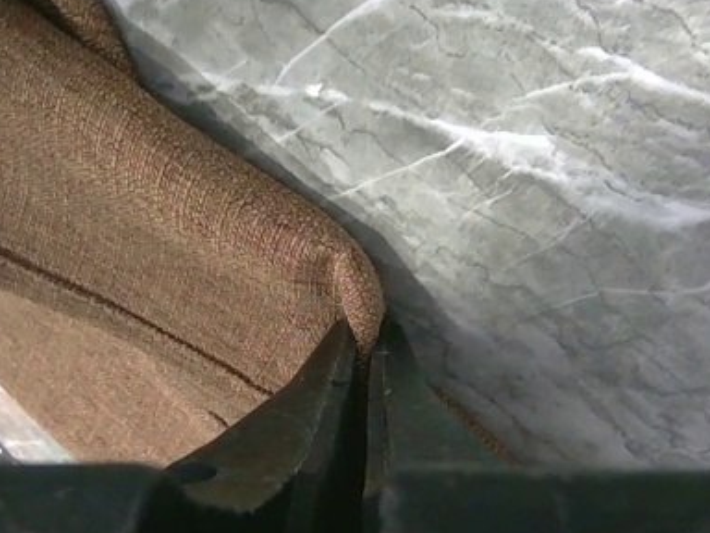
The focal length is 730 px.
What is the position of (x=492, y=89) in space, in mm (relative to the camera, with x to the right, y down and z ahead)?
(20, -26, 105)

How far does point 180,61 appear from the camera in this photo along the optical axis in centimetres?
14.0

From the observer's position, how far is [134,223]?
0.516 feet

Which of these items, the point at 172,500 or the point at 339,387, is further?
the point at 339,387

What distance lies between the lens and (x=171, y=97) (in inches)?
5.79

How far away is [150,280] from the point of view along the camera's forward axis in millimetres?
166

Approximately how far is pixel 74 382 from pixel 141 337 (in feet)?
0.216

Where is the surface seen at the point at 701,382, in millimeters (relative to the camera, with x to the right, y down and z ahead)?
(55, 18, 113)

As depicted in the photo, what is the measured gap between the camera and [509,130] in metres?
0.107

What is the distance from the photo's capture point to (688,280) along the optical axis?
0.343 ft

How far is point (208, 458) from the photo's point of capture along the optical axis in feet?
0.268

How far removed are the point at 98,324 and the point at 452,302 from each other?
3.68 inches

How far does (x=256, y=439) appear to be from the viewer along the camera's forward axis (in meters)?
0.088

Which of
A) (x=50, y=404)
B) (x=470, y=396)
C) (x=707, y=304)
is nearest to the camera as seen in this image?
(x=707, y=304)

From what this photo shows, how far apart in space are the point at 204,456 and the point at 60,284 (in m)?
0.110

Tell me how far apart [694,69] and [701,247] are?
2.6 cm

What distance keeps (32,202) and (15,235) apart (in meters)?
0.013

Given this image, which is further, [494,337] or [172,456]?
[172,456]

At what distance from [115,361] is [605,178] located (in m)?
0.152

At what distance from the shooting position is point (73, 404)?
9.49 inches

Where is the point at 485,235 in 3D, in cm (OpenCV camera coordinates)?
(2.2, -0.5, 12.2)

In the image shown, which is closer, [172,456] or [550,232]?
[550,232]

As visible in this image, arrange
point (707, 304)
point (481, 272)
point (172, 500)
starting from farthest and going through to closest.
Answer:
point (481, 272) → point (707, 304) → point (172, 500)
